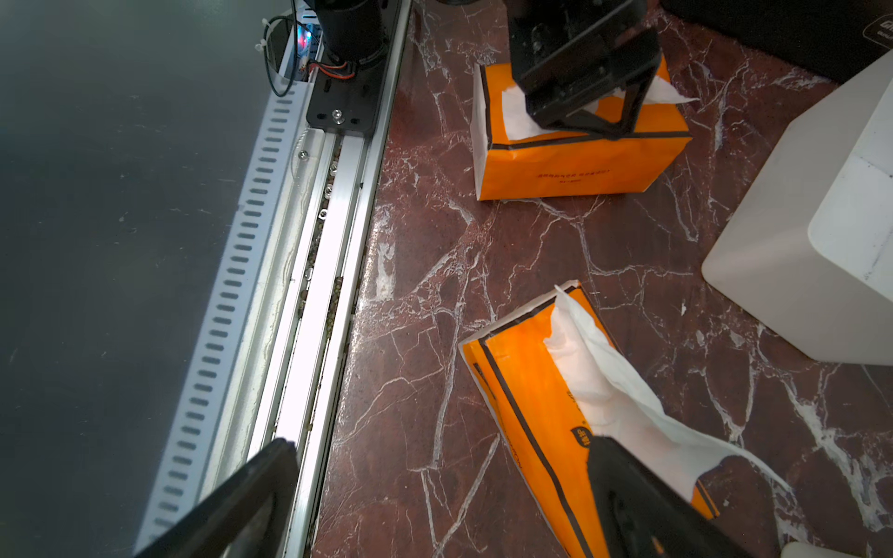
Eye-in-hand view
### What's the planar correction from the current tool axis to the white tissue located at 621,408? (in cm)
right: 10.6, down: 5.9

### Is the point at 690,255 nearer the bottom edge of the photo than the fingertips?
no

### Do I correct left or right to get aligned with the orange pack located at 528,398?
right

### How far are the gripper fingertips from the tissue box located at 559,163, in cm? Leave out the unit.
23.2

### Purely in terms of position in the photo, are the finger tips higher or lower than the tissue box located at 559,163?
lower

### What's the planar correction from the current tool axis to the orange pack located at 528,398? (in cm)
right: 5.5, down: 6.6

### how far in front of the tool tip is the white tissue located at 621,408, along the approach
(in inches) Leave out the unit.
2.7

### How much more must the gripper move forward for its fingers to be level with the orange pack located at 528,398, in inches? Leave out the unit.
3.2

